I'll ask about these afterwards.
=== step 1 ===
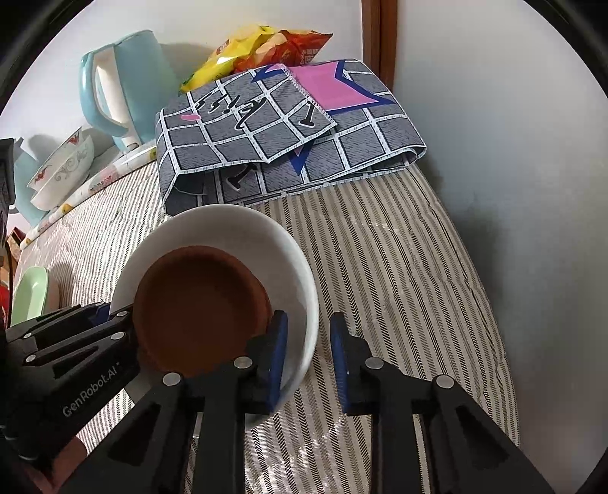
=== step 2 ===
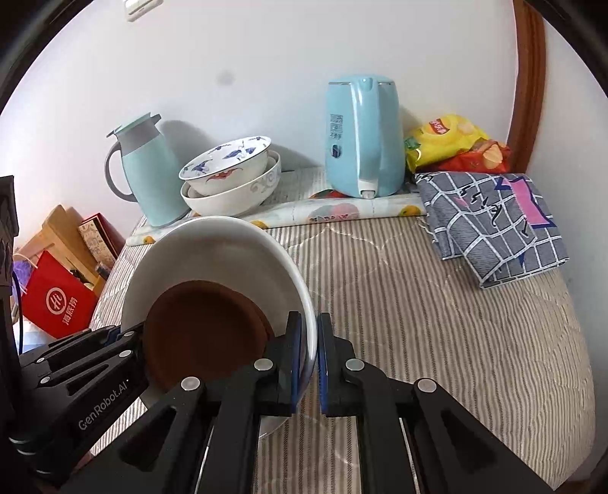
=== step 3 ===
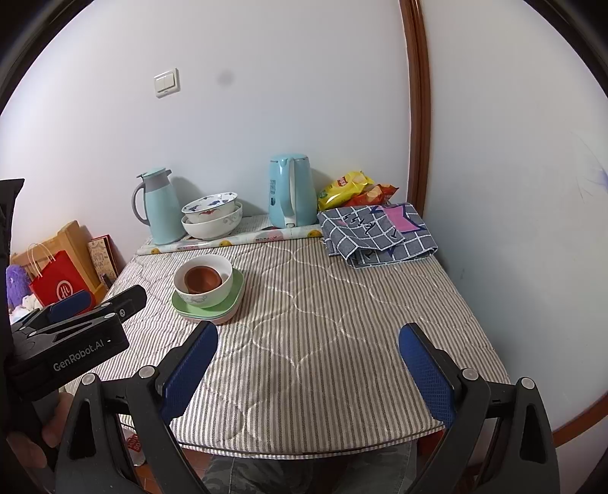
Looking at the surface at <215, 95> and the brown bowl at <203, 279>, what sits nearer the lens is the brown bowl at <203, 279>.
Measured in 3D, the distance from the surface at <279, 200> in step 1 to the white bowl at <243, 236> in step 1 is 8.6cm.
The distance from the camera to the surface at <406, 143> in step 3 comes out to 68.3cm.
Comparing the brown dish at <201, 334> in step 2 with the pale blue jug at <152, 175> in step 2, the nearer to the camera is the brown dish.
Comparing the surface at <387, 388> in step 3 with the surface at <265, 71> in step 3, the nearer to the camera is the surface at <387, 388> in step 3.
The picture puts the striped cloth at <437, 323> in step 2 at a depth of 24.0cm.
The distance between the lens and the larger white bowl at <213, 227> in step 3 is 60.2cm.
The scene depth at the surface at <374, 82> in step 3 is 56.2cm.
